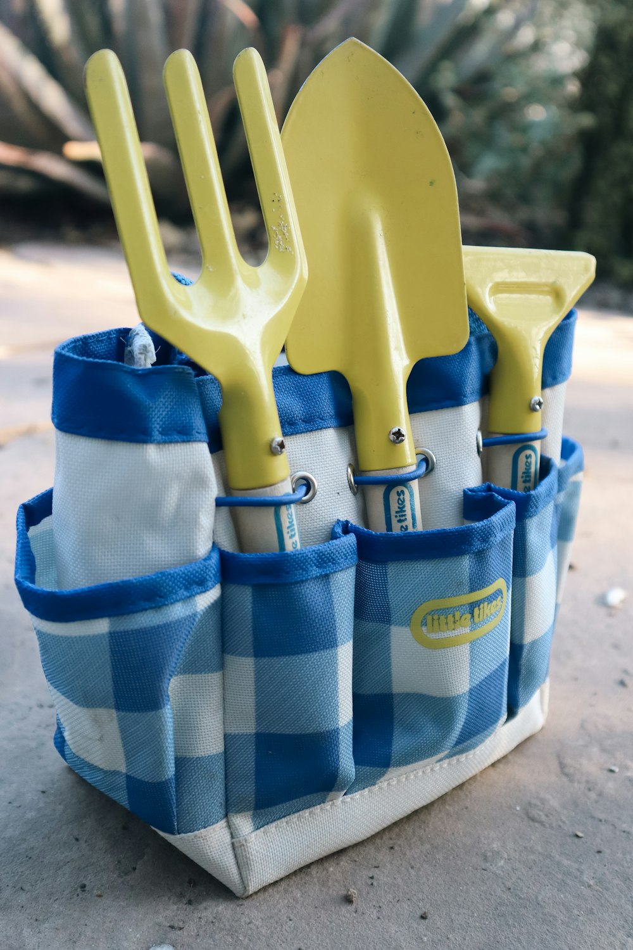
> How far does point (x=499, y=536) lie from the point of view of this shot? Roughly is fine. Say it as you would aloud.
fifty-six centimetres
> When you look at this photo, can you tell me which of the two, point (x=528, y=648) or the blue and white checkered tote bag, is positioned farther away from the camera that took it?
point (x=528, y=648)
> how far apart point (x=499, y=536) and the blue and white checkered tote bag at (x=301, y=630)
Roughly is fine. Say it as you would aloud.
nine centimetres
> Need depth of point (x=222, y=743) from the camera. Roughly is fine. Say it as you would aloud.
fifty-four centimetres
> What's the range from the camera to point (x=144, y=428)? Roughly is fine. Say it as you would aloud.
fifty centimetres
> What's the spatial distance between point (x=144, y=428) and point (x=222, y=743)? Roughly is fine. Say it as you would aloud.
thirteen centimetres
